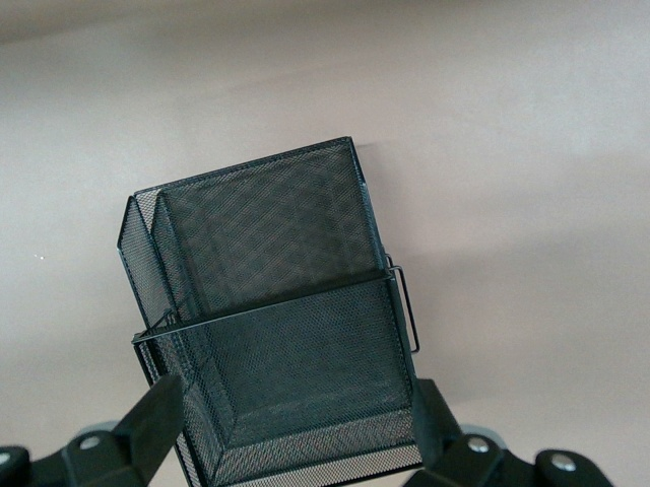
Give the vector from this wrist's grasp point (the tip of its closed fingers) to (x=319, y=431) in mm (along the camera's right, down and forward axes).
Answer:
(1, 162, 300)

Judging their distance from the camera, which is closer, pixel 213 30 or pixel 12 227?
pixel 213 30

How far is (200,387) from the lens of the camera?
45.4 cm

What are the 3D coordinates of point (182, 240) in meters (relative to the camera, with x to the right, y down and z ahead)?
(-0.184, -0.005, 0.497)

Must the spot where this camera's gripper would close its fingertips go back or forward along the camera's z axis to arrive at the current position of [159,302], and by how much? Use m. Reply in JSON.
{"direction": "forward", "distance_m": 0.253}

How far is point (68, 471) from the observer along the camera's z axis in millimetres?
96

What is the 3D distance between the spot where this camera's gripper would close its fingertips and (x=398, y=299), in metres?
0.229

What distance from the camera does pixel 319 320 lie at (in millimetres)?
508

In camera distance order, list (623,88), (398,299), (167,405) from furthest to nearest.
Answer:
(623,88)
(398,299)
(167,405)

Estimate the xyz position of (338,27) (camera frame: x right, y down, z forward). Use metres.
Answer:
(0.013, -0.254, 0.456)

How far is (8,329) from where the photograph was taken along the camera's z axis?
0.519m

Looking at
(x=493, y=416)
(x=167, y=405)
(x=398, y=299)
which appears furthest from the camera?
(x=493, y=416)

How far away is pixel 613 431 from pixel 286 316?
484 millimetres

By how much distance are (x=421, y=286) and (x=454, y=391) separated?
156mm

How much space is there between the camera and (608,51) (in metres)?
0.459

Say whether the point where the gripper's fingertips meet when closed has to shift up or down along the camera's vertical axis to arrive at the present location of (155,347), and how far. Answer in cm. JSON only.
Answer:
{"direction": "down", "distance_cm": 4.0}

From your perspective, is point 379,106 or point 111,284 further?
point 111,284

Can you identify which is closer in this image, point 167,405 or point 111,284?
point 167,405

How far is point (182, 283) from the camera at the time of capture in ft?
1.585

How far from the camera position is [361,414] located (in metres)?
0.490

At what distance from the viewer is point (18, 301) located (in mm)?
512

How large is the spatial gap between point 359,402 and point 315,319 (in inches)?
4.84

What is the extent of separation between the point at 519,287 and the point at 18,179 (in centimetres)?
64.9

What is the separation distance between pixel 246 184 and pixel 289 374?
254 millimetres

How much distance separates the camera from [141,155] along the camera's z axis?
480mm

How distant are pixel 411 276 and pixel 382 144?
170mm

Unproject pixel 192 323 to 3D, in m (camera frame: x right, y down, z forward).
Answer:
(-0.123, 0.071, 0.358)
